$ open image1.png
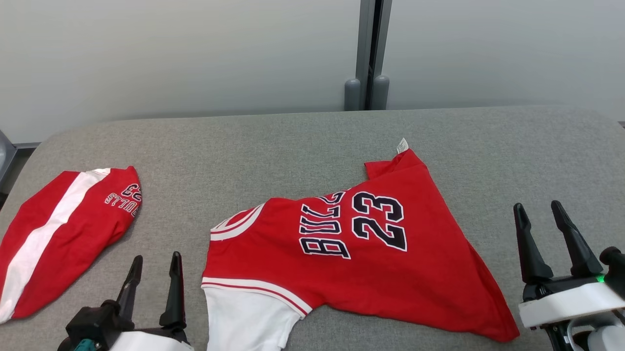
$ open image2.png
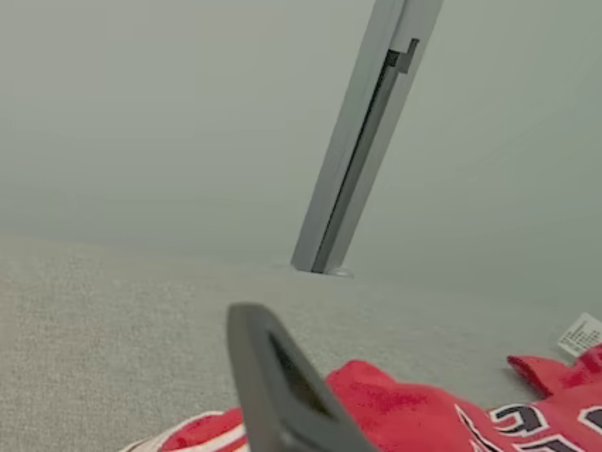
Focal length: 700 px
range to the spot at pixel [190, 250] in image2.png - 787 mm
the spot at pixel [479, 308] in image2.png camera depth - 533 mm
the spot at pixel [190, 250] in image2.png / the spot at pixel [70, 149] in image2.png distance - 180 mm
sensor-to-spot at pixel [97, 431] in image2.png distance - 280 mm
